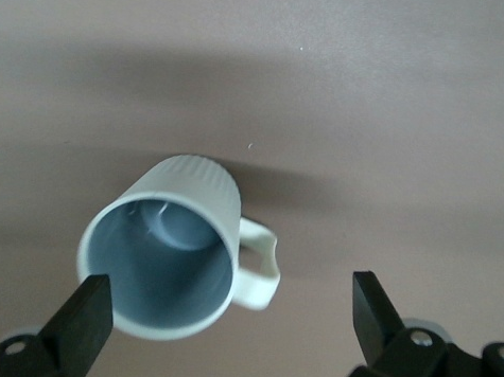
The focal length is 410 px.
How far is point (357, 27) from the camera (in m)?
0.280
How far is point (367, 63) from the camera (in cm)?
28.4
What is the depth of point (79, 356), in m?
0.122
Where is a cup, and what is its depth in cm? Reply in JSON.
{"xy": [167, 239], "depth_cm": 30.2}
